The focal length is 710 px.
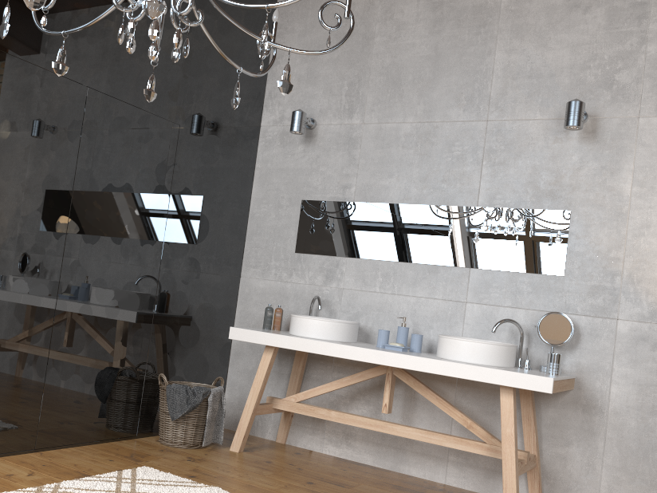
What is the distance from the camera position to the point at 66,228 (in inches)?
151

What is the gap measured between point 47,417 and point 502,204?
113 inches

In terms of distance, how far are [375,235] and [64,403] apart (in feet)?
7.08

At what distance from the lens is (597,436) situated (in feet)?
12.6

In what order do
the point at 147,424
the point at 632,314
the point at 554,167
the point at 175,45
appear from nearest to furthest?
the point at 175,45 → the point at 632,314 → the point at 554,167 → the point at 147,424

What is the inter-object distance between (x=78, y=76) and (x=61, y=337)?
1.42 metres

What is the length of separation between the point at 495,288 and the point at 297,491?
1.66m

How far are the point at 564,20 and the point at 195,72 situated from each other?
231 centimetres

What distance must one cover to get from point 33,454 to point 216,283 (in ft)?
5.55

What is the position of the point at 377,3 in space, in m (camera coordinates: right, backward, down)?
(0.34, -4.91, -1.67)

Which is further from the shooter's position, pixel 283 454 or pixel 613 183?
pixel 283 454

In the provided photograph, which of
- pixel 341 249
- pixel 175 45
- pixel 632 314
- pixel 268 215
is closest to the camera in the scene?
pixel 175 45

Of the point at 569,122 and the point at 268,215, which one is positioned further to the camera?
the point at 268,215

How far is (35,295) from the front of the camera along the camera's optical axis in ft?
12.1

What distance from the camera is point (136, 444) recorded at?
4224 millimetres

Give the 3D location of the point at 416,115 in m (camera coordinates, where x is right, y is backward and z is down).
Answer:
(0.58, -4.65, -0.86)

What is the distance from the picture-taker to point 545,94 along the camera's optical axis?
4.24 m

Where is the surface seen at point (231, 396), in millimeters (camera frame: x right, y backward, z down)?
(-701, -5084, 1088)

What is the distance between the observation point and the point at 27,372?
12.1ft

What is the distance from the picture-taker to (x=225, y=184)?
4972mm

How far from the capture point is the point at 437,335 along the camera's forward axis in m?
4.37

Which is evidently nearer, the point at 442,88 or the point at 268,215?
the point at 442,88

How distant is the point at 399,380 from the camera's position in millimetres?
4456
